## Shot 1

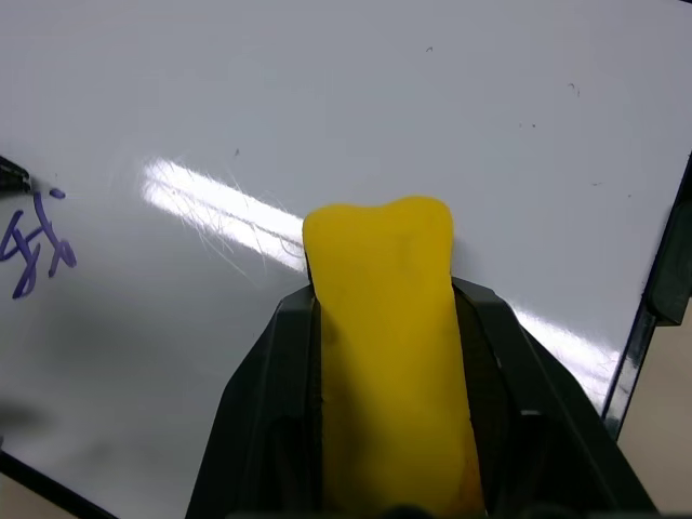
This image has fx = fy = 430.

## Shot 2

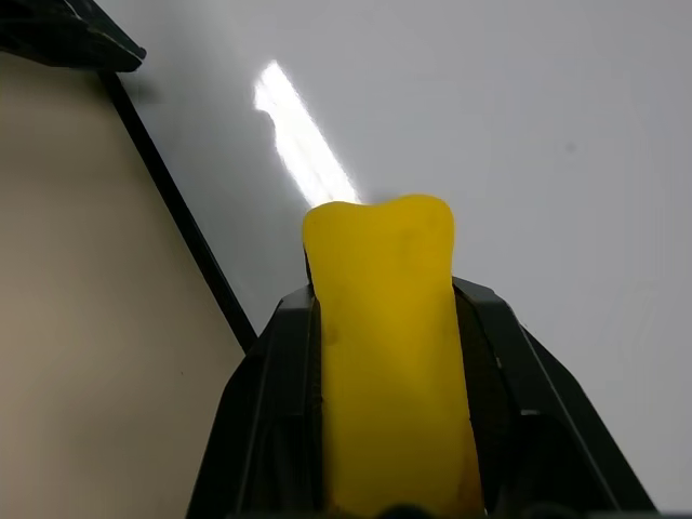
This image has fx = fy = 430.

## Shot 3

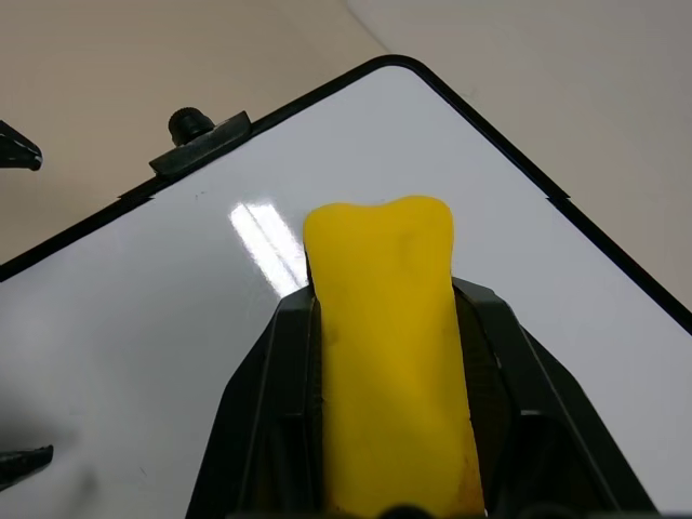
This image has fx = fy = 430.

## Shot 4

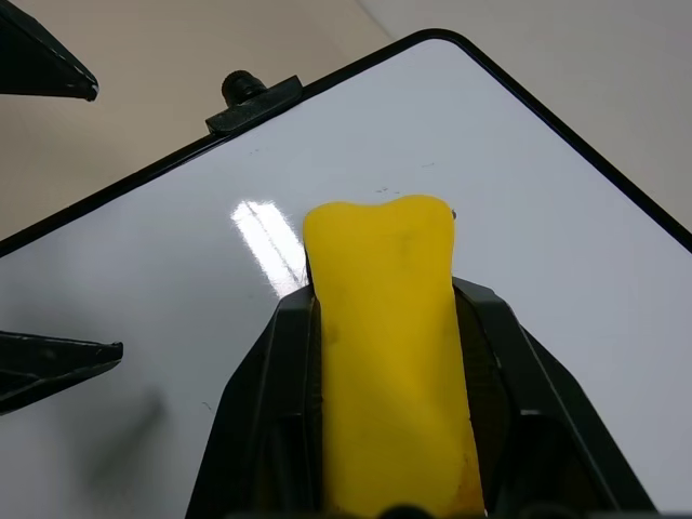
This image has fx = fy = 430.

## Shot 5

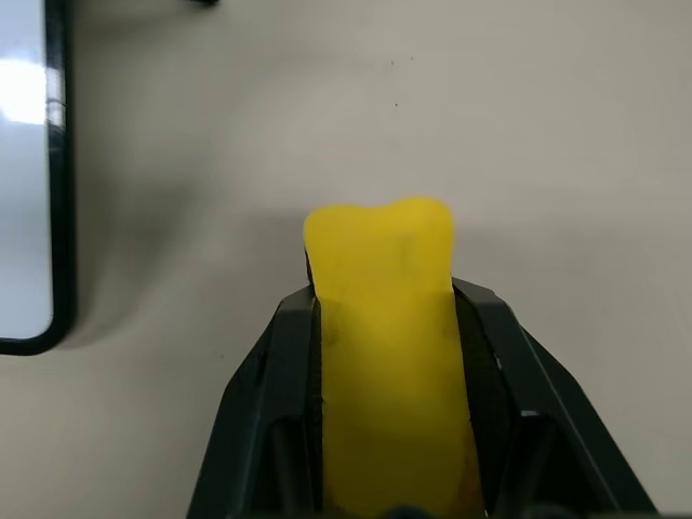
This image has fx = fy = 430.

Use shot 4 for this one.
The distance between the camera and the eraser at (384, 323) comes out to eight centimetres.
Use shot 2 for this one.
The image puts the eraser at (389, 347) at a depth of eight centimetres.
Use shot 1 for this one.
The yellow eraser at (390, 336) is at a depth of nine centimetres.
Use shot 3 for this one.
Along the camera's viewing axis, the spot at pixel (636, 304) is eleven centimetres out.
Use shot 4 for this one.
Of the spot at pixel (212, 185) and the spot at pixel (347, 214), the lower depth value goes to the spot at pixel (347, 214).
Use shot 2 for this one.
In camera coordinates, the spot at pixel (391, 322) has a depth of eight centimetres.
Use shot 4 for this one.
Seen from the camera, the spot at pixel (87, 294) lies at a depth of eleven centimetres.
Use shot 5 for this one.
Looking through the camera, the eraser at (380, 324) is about nine centimetres away.
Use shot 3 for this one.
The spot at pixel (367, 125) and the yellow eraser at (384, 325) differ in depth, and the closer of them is the yellow eraser at (384, 325).
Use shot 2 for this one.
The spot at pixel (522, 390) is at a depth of six centimetres.
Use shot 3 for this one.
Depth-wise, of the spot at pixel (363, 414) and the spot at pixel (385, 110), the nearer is the spot at pixel (363, 414).
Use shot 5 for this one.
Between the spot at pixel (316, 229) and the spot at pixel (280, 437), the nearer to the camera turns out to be the spot at pixel (280, 437).
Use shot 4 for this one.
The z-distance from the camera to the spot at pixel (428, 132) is thirteen centimetres.
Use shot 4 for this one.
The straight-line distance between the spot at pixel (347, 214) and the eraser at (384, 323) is three centimetres.
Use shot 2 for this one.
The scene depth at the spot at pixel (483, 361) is seven centimetres.
